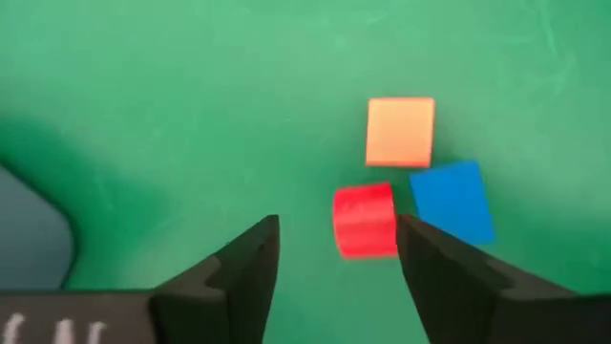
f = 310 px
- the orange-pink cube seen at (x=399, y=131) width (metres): 0.030
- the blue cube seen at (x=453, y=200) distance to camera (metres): 0.133
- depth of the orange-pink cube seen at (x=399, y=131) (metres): 0.145
